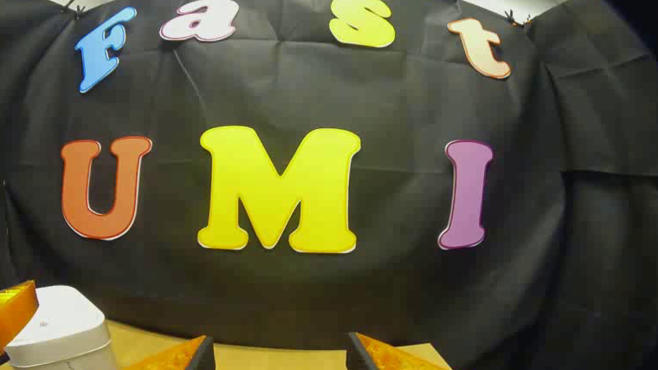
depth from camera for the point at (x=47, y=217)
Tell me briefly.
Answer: 51.4 centimeters or so.
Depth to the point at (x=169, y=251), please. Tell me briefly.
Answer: Close to 55.5 centimeters.
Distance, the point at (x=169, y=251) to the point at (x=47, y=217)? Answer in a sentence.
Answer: The distance is about 49.0 centimeters.
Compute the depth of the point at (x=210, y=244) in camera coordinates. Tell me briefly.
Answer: Somewhere near 56.3 centimeters.
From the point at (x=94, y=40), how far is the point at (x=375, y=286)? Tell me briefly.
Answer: Roughly 127.3 centimeters.
